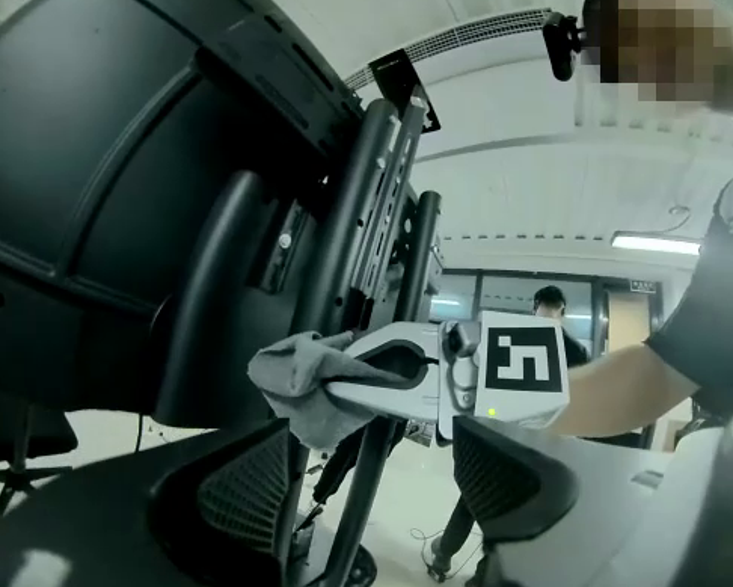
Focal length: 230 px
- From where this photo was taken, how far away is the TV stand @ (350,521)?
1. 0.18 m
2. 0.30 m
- 2
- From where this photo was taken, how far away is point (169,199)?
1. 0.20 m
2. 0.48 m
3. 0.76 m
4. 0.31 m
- 1
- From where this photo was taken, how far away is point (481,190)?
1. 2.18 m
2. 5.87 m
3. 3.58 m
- 1
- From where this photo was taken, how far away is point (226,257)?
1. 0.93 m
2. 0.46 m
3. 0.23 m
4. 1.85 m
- 3
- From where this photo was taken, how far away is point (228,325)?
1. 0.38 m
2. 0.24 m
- 2
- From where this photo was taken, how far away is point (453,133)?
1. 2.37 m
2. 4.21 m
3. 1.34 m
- 3
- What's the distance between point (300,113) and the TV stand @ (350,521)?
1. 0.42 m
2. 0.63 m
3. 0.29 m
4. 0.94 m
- 2
